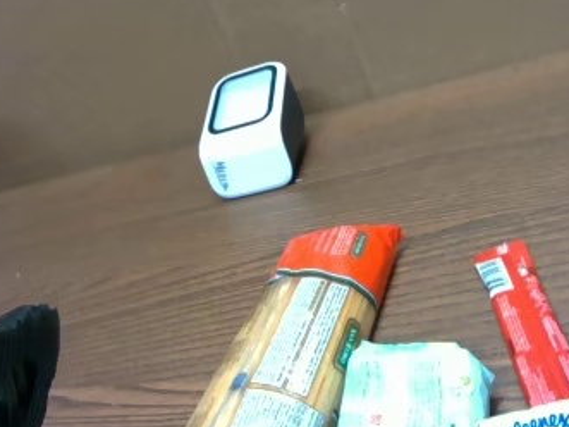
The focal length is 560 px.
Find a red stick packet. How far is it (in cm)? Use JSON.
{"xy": [547, 367], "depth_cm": 26.6}
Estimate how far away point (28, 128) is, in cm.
81.8
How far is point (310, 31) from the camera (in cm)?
63.2
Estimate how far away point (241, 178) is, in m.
0.55
